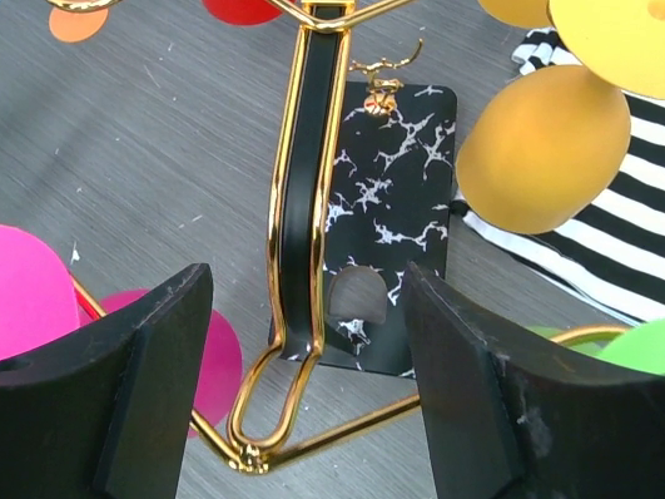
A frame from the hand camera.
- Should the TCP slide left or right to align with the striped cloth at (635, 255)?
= right
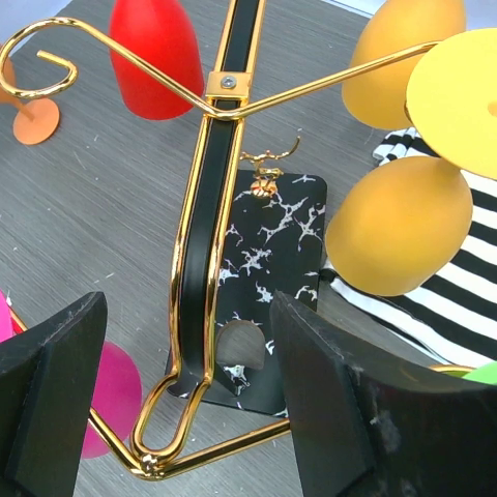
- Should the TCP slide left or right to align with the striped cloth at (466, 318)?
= right
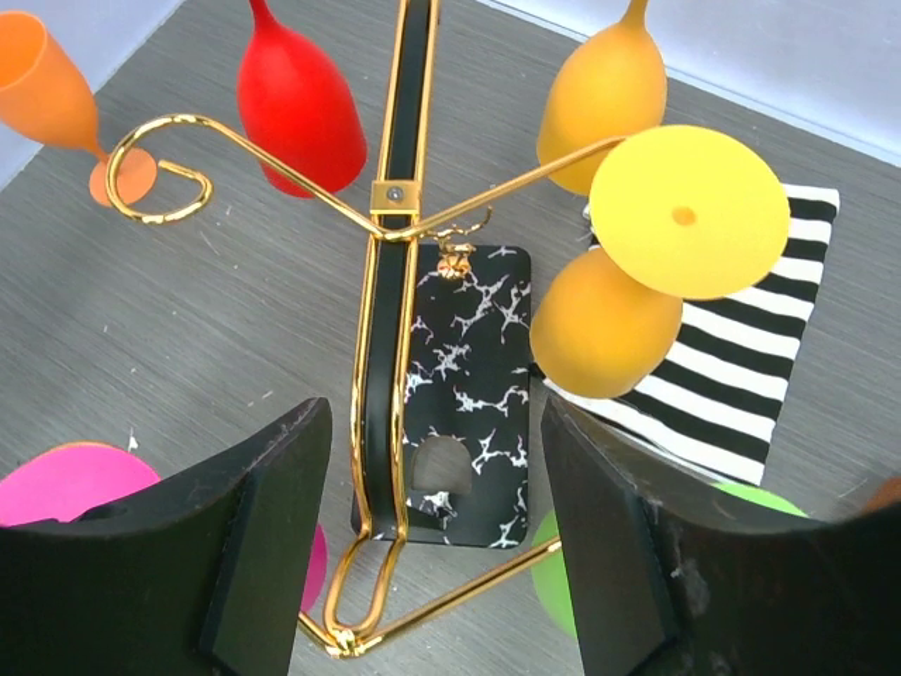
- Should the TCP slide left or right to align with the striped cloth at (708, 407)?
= right
